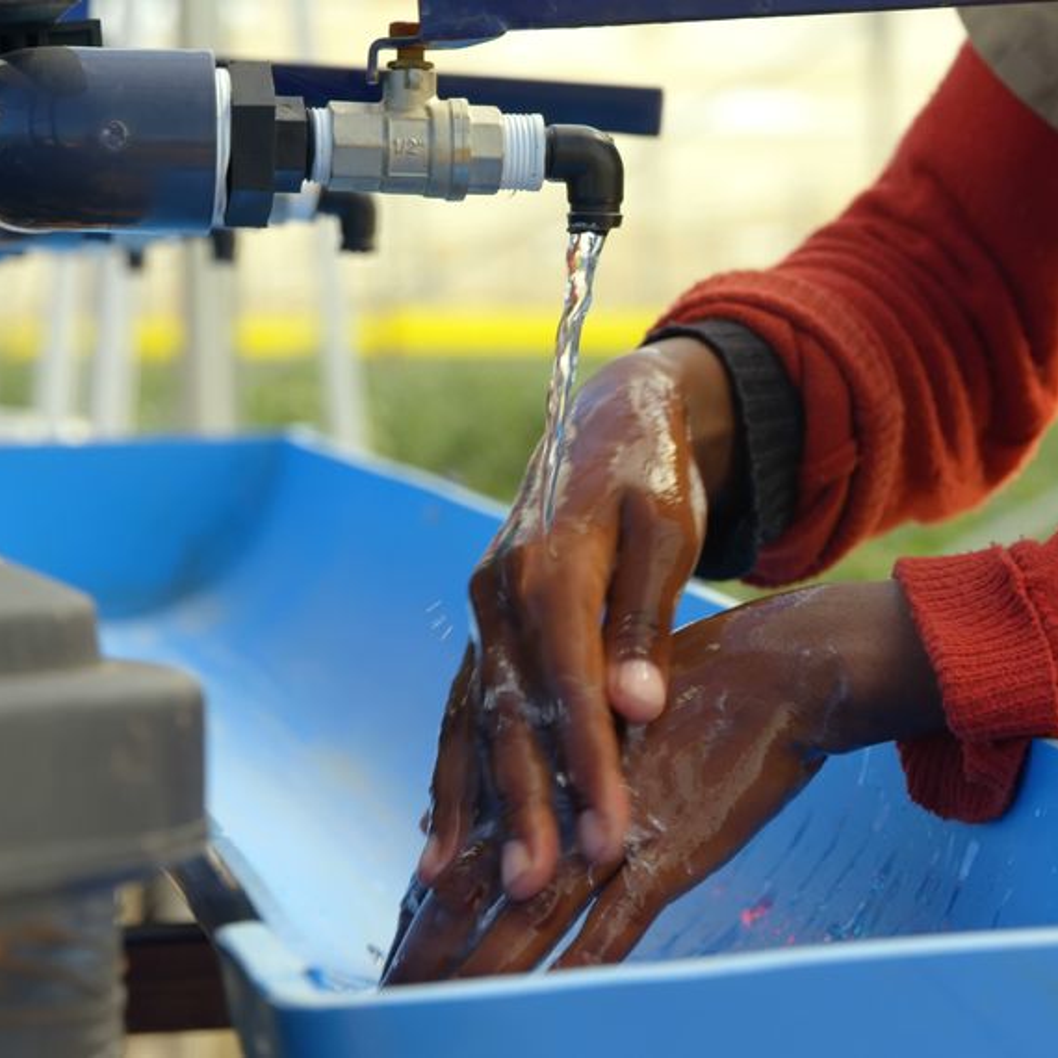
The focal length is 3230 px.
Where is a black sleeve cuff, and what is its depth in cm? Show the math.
Position in the image: (752, 450)
Opposite edges: (745, 327), (750, 570)
Size in the image = sqrt((750 - 745)^2 + (570 - 327)^2) = 243 px
Real size ≈ 9.9 cm
Distance from the camera = focal length * real size / size in the image = 3230 * 9.9 / 243 = 131.6 cm
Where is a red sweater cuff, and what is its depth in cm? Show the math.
Position in the image: (977, 682)
Opposite edges: (977, 554), (980, 821)
Size in the image = sqrt((980 - 977)^2 + (821 - 554)^2) = 267 px
Real size ≈ 8.7 cm
Distance from the camera = focal length * real size / size in the image = 3230 * 8.7 / 267 = 105.2 cm
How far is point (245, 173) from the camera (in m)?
0.954
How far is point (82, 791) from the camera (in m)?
0.763
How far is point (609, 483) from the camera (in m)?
1.157
